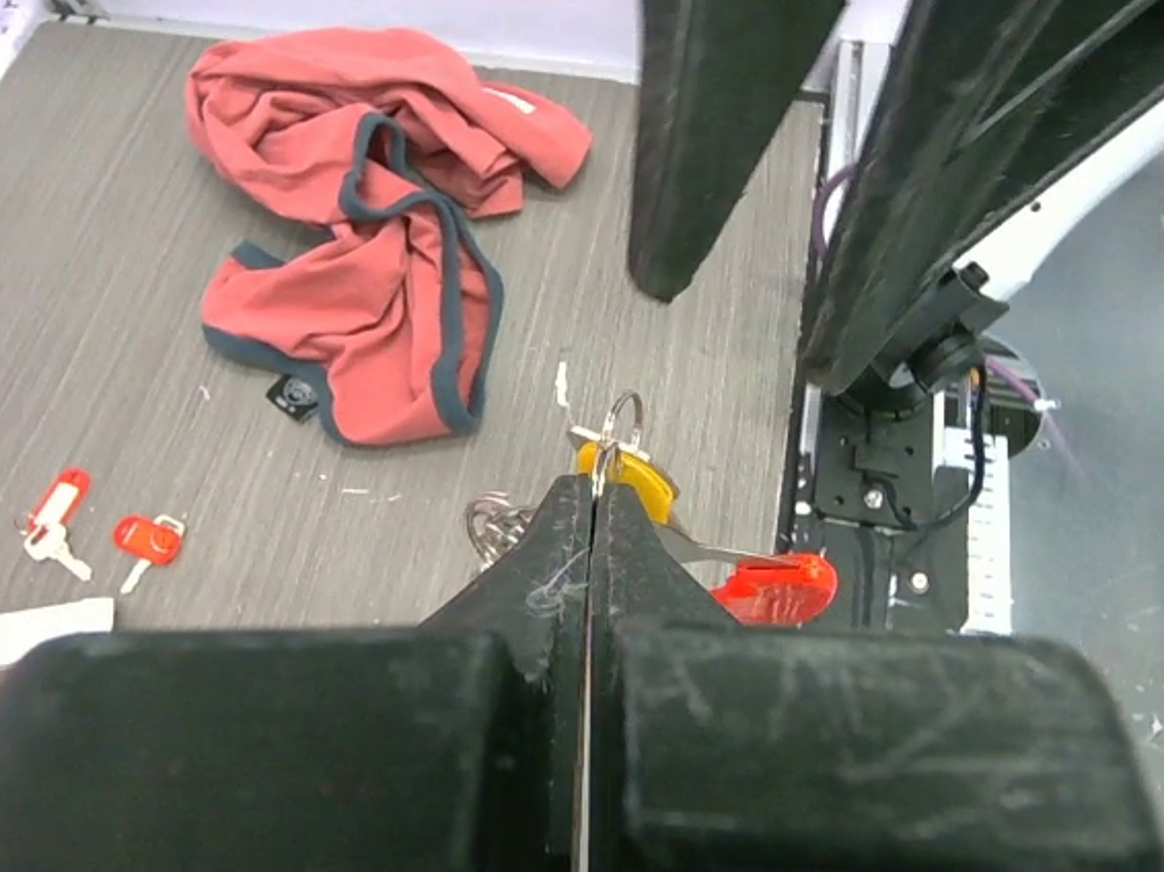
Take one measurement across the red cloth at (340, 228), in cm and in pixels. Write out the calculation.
Actual size ~ 26.9 cm
Edge pixels: (282, 371), (421, 33)
Apparent size = sqrt((421 - 282)**2 + (371 - 33)**2) = 365 px
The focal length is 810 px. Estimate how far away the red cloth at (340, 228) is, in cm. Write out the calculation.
Distance from the camera = focal length * actual size / apparent size = 810 * 26.9 / 365 = 59.7 cm
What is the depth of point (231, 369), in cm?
55.6
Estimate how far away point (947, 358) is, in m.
0.40
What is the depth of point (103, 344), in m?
0.57
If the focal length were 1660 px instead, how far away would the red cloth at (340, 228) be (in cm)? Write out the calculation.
Distance from the camera = focal length * actual size / apparent size = 1660 * 26.9 / 365 = 122.3 cm
